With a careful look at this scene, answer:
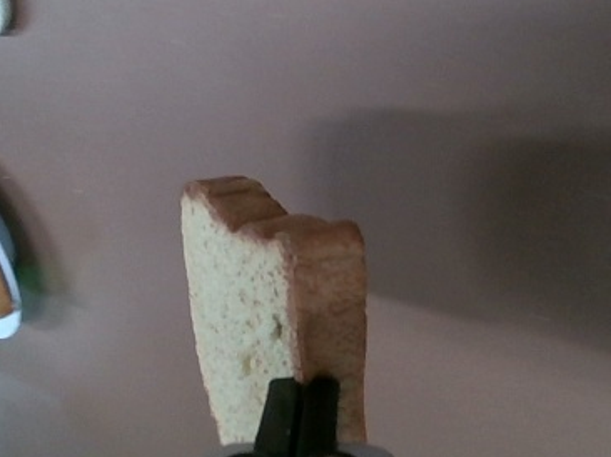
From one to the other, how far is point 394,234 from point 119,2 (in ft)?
0.720

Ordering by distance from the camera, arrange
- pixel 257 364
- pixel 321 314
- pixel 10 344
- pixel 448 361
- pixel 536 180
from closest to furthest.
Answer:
pixel 321 314 < pixel 257 364 < pixel 536 180 < pixel 448 361 < pixel 10 344

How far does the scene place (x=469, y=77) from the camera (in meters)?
0.279

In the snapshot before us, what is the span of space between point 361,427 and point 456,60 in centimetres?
17.2

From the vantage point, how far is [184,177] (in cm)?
43.3

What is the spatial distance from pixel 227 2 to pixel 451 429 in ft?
0.917

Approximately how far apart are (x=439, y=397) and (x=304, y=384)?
249mm

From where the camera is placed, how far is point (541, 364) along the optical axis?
33.0 cm

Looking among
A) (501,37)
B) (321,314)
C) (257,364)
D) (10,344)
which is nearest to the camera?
(321,314)

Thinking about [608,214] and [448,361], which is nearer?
[608,214]

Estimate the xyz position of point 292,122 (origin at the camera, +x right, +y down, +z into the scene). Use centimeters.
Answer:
(-0.7, -5.9, 35.4)

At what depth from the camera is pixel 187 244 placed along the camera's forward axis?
242 millimetres

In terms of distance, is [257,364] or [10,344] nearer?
[257,364]

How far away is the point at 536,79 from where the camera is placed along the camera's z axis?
0.261 meters

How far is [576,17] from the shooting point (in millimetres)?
240

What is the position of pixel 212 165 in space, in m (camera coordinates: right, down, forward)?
(-0.058, -0.040, 0.410)

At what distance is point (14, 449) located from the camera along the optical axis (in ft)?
3.089

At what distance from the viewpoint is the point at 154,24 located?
38.1 centimetres

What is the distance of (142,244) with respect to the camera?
50.1 cm

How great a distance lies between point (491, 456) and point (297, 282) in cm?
28.2

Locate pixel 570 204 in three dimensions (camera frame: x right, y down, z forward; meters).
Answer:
(0.117, -0.011, 0.280)

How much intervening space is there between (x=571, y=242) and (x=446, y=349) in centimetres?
10.7
